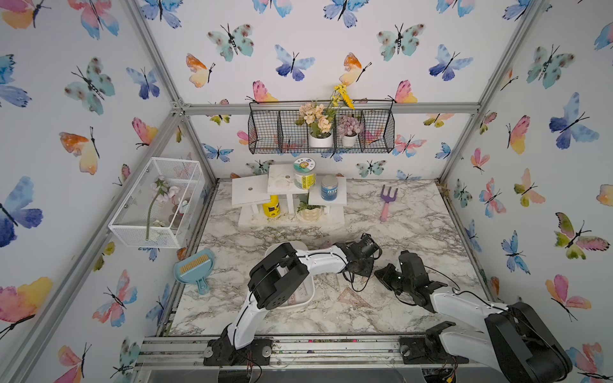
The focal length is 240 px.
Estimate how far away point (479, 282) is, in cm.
90.0
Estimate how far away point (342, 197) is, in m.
0.96
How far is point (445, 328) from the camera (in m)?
0.65
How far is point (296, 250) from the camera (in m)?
0.56
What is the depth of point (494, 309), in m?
0.49
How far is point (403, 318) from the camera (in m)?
0.83
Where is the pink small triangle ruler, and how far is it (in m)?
(361, 302), 0.856 m
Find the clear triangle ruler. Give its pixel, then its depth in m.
(332, 279), 0.908 m
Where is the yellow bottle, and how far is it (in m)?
(272, 209), 1.016 m
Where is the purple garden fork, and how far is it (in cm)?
(388, 198), 116.4 cm
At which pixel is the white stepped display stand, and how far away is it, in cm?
(272, 198), 97.9 cm
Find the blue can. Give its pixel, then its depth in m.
(329, 183), 0.898 m
